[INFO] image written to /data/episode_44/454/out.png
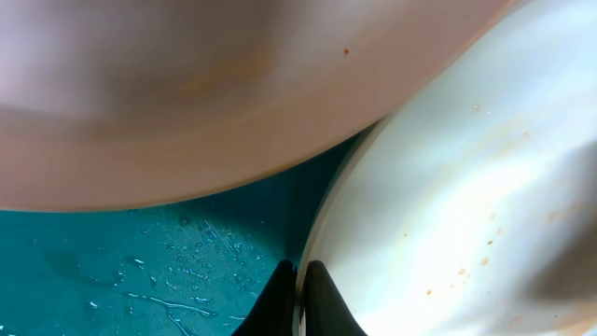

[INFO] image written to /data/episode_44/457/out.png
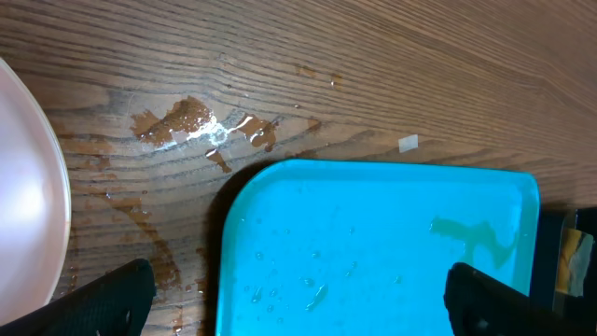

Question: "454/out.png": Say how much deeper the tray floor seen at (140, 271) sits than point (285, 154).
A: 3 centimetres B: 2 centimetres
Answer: A

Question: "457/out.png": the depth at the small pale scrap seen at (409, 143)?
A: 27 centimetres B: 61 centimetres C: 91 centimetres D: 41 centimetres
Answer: A

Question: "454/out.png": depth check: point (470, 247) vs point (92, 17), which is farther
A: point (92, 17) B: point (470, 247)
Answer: B

